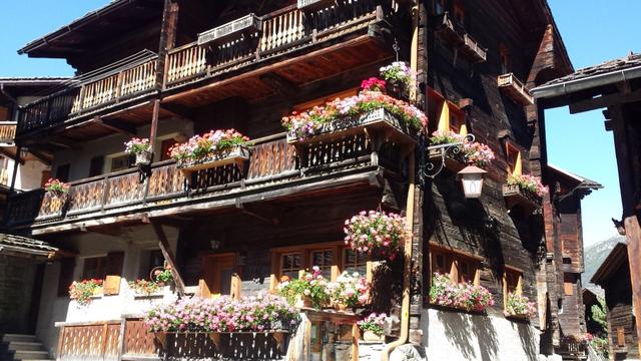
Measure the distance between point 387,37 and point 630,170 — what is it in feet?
19.0

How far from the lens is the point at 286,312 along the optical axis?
1147 centimetres

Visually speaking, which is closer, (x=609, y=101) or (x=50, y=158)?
(x=609, y=101)

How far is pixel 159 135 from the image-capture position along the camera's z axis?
19094mm

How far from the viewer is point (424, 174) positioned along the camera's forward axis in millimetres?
13508

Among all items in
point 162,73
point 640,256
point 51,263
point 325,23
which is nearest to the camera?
point 640,256

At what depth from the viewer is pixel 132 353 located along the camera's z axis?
1429 centimetres

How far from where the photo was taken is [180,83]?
1702 centimetres

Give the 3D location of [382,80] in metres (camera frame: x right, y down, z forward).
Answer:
(1.27, -2.05, 13.48)

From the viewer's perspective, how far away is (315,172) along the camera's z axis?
42.7ft

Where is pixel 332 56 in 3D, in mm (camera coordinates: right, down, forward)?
(252, -2711, 14367)

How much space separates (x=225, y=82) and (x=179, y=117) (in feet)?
9.38

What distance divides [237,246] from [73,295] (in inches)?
254

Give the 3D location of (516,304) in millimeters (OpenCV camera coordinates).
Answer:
(4933, 3116, 16516)

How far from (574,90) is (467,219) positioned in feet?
19.1

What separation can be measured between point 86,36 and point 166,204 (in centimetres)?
978

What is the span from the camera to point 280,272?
14.9 meters

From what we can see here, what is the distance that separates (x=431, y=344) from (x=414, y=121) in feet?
14.5

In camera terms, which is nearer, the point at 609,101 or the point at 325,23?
the point at 609,101

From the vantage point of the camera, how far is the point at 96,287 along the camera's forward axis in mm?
18812

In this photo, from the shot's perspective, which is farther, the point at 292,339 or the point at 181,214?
the point at 181,214

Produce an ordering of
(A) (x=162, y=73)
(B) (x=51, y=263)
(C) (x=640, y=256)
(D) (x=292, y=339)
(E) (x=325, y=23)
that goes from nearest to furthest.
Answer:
(C) (x=640, y=256) → (D) (x=292, y=339) → (E) (x=325, y=23) → (A) (x=162, y=73) → (B) (x=51, y=263)

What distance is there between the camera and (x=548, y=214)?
18766mm
